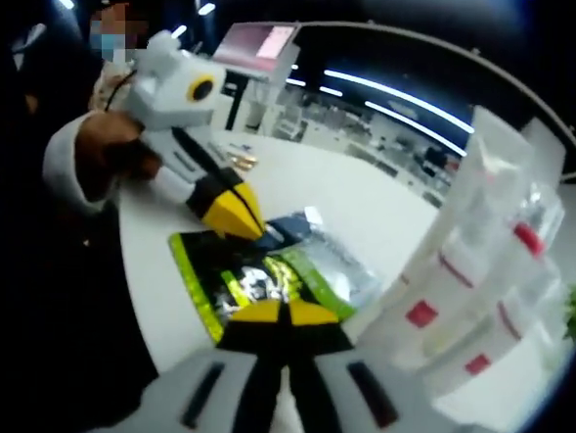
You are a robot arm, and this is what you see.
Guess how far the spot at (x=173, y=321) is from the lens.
about 8.9 cm
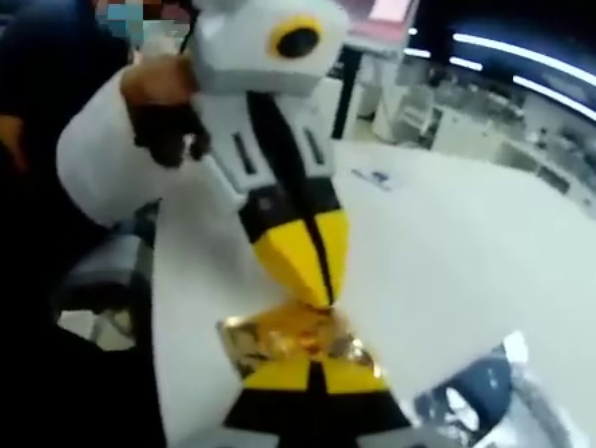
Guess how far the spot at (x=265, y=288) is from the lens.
about 16.4 cm
